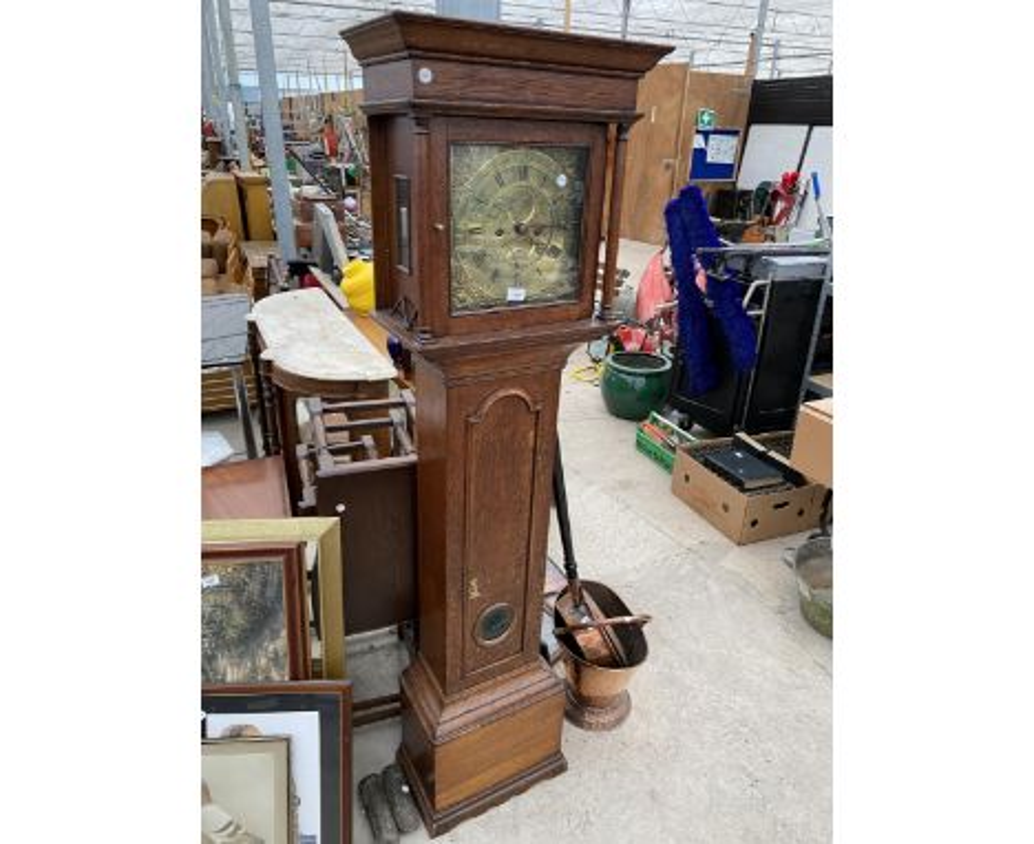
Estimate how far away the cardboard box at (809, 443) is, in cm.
223.2
